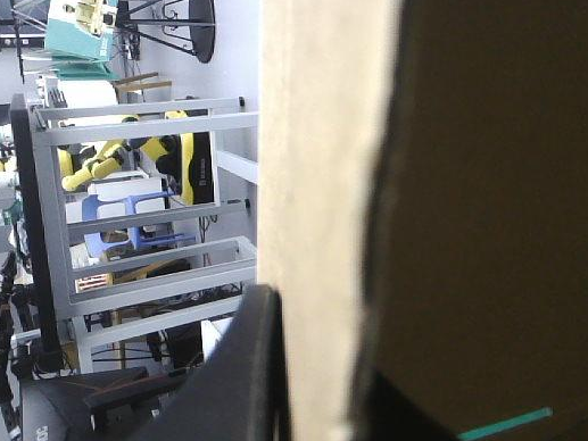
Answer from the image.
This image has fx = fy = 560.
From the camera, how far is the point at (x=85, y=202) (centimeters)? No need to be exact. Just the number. 450
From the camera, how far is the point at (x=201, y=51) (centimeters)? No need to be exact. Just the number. 384
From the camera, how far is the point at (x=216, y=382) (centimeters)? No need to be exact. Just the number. 8
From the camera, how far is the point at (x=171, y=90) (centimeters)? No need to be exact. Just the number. 466
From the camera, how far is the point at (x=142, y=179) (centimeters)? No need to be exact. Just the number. 472
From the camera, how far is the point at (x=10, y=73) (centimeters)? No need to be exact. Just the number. 516
